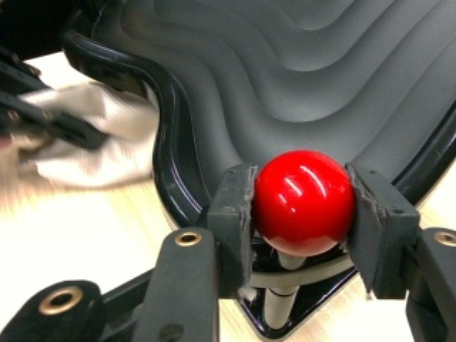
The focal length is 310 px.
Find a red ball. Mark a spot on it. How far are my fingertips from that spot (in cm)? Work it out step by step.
Where the fingertips would meet: at (296, 188), depth ≈ 11.2 cm
Red ball: at (302, 201), depth ≈ 8.7 cm
Forward = object depth - fingertip depth = 8.7 - 11.2 = -2.5 cm
Right of the fingertips ≈ 0.0 cm
Down from the fingertips ≈ 0.2 cm
Distance = sqrt(forward^2 + right^2 + down^2) = sqrt((-2.5)^2 + 0.0^2 + 0.2^2) = 2.5 cm
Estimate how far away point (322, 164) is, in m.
0.094
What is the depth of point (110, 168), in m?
0.260
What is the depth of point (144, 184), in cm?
26.6
